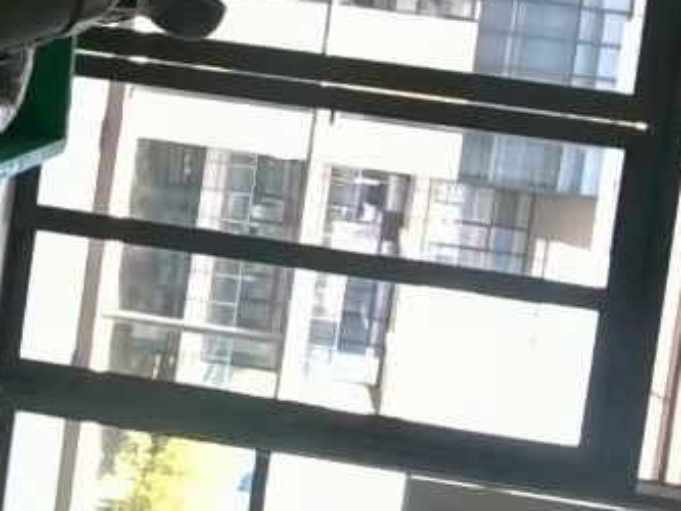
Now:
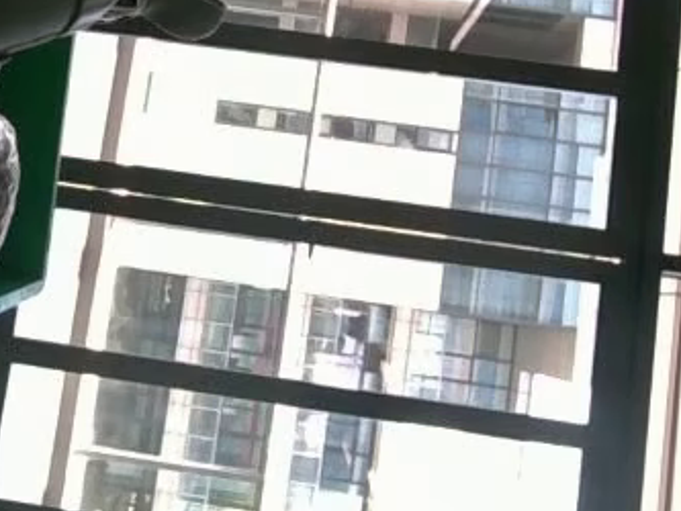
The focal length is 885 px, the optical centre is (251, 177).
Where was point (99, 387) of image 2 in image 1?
[122, 254]
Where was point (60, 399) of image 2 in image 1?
[85, 266]
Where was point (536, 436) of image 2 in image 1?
[552, 299]
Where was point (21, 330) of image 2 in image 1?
[45, 197]
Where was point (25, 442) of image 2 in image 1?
[52, 308]
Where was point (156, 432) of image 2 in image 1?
[179, 297]
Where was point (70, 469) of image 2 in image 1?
[97, 332]
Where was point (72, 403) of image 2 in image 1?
[97, 270]
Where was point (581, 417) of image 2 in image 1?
[598, 282]
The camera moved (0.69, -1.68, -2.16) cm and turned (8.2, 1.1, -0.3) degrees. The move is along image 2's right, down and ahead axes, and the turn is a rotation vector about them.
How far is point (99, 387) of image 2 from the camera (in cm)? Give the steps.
Same point in image 1: (122, 254)
Lens distortion: small
Without the rotation = (122, 254) rotated by (-8.2, -1.1, 0.3) degrees = (101, 384)
Disparity in y = 384 − 387 = -3 px, too small to triangulate
Depth by eye ≈ 282.2 cm
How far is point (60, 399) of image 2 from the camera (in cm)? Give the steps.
Same point in image 1: (85, 266)
Lens distortion: small
Without the rotation = (85, 266) rotated by (-8.2, -1.1, 0.3) degrees = (62, 396)
Disparity in y = 396 − 399 = -3 px, too small to triangulate
Depth by eye ≈ 282.6 cm
